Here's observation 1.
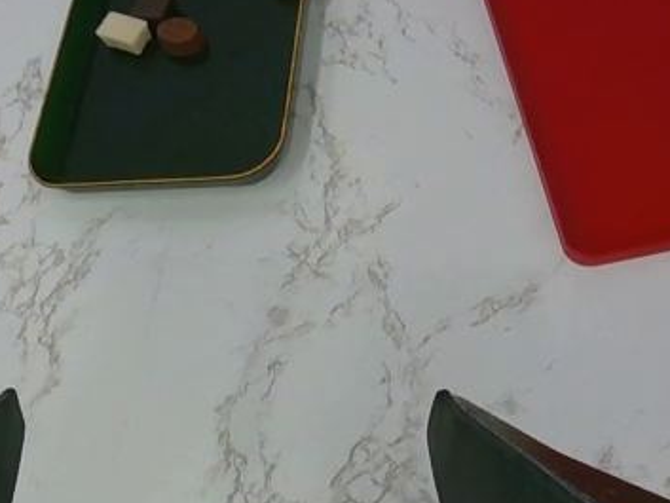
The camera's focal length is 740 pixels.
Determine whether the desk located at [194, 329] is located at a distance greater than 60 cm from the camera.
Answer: no
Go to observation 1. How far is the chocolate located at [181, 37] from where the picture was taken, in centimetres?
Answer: approximately 51.3 cm
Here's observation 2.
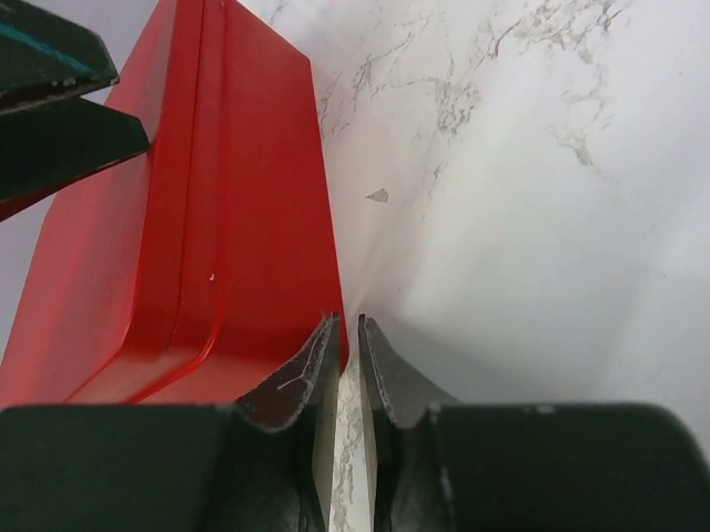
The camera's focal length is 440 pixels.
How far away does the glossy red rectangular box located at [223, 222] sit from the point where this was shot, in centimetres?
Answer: approximately 14.3 cm
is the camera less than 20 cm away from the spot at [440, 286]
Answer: yes
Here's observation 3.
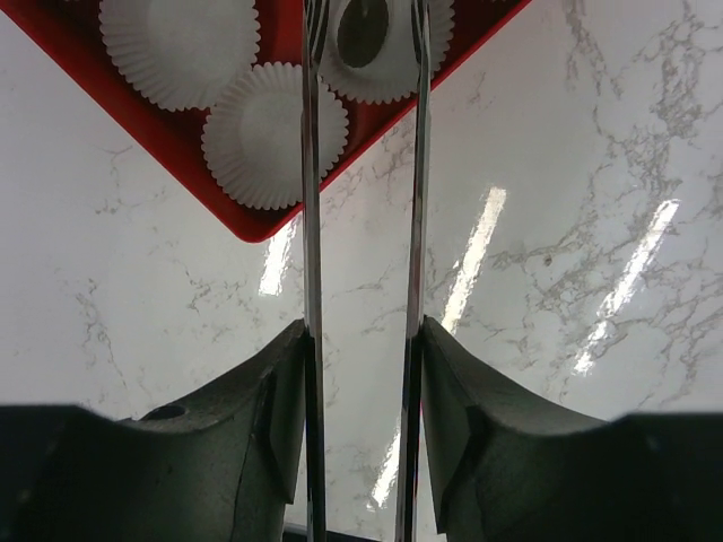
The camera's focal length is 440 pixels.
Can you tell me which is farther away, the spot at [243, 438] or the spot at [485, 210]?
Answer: the spot at [485, 210]
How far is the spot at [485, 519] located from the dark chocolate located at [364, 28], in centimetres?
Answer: approximately 22.6 cm
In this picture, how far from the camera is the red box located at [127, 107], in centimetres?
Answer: approximately 21.4 cm
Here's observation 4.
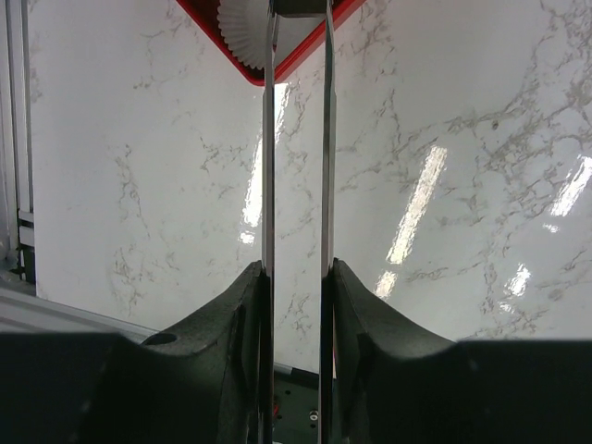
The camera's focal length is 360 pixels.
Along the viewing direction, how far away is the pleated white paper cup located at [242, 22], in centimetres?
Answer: approximately 26.1 cm
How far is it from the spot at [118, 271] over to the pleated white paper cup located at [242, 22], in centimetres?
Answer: approximately 26.7 cm
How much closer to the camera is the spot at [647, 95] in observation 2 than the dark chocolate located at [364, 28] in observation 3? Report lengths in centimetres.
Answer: 11.1 cm
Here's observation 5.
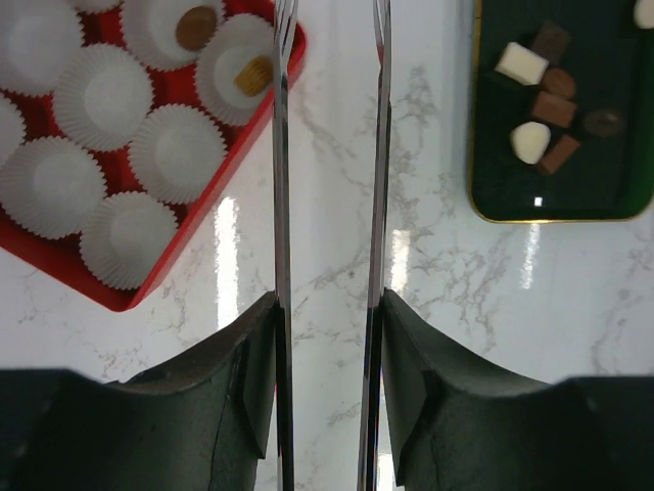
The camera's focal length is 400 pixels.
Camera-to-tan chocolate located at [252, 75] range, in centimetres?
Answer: approximately 30.4 cm
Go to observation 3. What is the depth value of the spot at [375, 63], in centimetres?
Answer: approximately 23.0 cm
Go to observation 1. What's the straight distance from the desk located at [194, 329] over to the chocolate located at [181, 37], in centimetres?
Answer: approximately 21.1 cm
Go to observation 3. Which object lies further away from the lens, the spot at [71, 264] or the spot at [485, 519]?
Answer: the spot at [71, 264]
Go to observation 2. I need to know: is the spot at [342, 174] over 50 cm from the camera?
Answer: no
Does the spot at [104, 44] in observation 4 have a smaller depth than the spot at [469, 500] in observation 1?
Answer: no
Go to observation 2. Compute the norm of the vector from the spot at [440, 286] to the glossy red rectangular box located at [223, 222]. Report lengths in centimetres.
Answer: approximately 7.4 cm
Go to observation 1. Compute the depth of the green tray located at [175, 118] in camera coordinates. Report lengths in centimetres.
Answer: approximately 50.3 cm
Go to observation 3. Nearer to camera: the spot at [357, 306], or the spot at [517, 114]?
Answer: the spot at [517, 114]
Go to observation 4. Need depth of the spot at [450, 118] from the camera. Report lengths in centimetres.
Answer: approximately 28.9 cm
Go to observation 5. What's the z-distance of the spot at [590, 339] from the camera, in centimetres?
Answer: approximately 41.0 cm
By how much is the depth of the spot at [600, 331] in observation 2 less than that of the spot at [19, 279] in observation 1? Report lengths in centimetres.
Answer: 36.9 cm
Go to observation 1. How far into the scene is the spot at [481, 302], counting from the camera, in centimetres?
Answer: approximately 40.8 cm
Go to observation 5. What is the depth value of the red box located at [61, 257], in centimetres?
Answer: approximately 31.1 cm
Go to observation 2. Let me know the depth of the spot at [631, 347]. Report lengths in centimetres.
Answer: approximately 9.9 cm
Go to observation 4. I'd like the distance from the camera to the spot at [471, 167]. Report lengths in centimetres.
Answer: approximately 30.2 cm
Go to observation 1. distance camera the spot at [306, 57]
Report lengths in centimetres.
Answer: approximately 50.8 cm
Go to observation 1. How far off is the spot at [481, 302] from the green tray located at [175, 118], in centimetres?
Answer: approximately 24.0 cm
